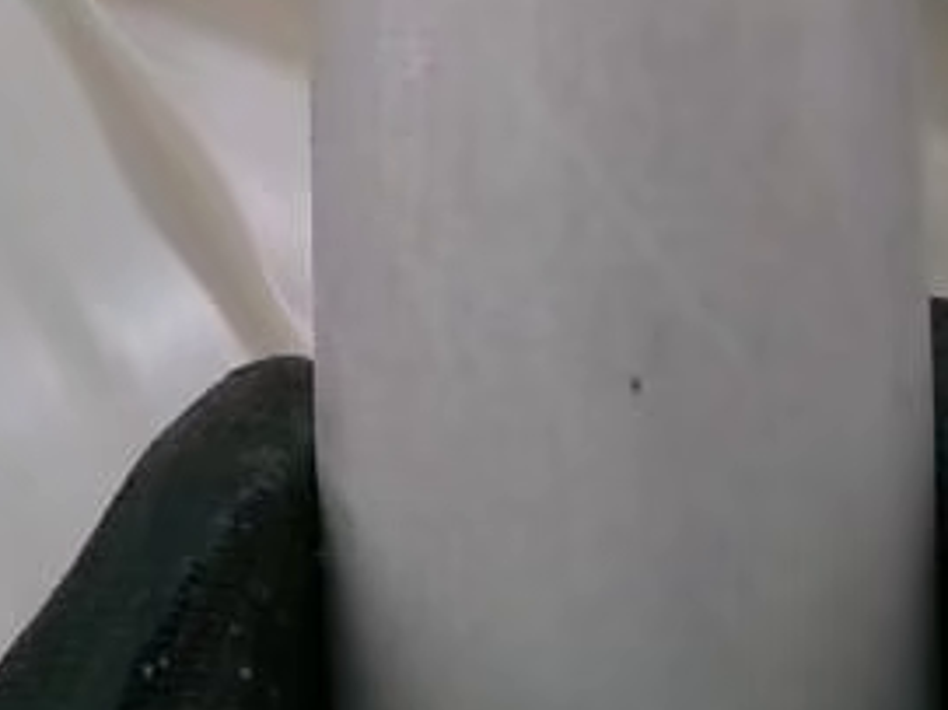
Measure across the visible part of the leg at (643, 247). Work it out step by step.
Real size: about 3.2 cm
Opposite edges: (315, 257), (920, 240)
Size in pixels = sqrt((920 - 315)^2 + (257 - 240)^2) = 605 px
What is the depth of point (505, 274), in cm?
6.9
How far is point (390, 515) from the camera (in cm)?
7.1
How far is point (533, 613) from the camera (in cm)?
6.7
